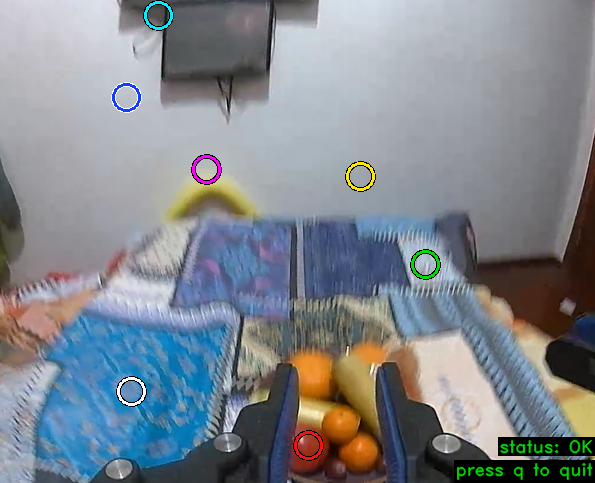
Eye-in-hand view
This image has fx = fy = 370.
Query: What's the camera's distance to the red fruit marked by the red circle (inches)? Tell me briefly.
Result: About 11.3 in.
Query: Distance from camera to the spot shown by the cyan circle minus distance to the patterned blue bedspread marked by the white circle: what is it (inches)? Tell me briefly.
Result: 29.4 in behind.
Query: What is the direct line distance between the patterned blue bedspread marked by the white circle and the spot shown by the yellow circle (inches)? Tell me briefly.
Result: Best guess: 52.5 in.
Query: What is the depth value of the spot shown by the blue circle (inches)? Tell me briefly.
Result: Looks like 47.5 in.
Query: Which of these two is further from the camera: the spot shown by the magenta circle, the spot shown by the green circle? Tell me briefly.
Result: Probably the spot shown by the magenta circle.
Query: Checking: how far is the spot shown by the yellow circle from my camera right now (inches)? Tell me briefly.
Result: About 60.2 in.
